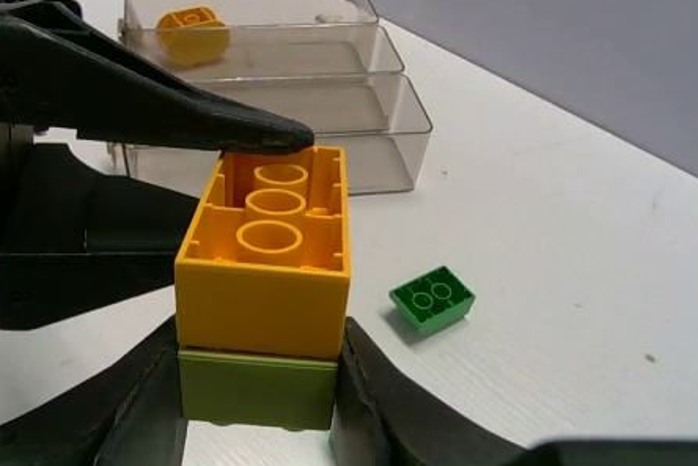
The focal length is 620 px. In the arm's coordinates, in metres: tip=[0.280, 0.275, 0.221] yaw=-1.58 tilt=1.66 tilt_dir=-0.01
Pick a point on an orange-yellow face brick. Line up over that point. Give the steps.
Orange-yellow face brick: at (264, 252)
Where the gripper would land: (262, 331)
Error right in the image ~ -0.001 m
Error up in the image ~ -0.008 m (as if seen from straight overhead; perspective puts the point's pixel above the landing spot)
Image right, in the arm's axes = (cos(yaw), sin(yaw)) = (cos(-1.58), sin(-1.58)) = (-0.009, -1.000)
Image up, in the arm's axes = (-sin(yaw), cos(yaw)) = (1.000, -0.009)
Move = error right * image right + error up * image up = -0.001 * (-0.009, -1.000) + (-0.008) * (1.000, -0.009) = (-0.008, 0.001) m
Goal = tip + move = (0.280, 0.275) + (-0.008, 0.001) = (0.272, 0.276) m
Distance to move = sqrt((-0.008)**2 + 0.001**2) = 0.008 m
Lined up before the move (within 0.02 m)? 0.008 < 0.02, so yes
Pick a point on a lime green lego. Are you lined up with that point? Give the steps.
Lime green lego: at (230, 388)
Where the gripper would land: (262, 331)
Error right in the image ~ -0.007 m
Error up in the image ~ -0.021 m
Image right, in the arm's axes = (cos(yaw), sin(yaw)) = (cos(-1.58), sin(-1.58)) = (-0.009, -1.000)
Image up, in the arm's axes = (-sin(yaw), cos(yaw)) = (1.000, -0.009)
Move = error right * image right + error up * image up = -0.007 * (-0.009, -1.000) + (-0.021) * (1.000, -0.009) = (-0.021, 0.007) m
Goal = tip + move = (0.280, 0.275) + (-0.021, 0.007) = (0.259, 0.282) m
Distance to move = sqrt((-0.021)**2 + 0.007**2) = 0.022 m
Lined up (within 0.02 m)? 0.022 >= 0.02, so no
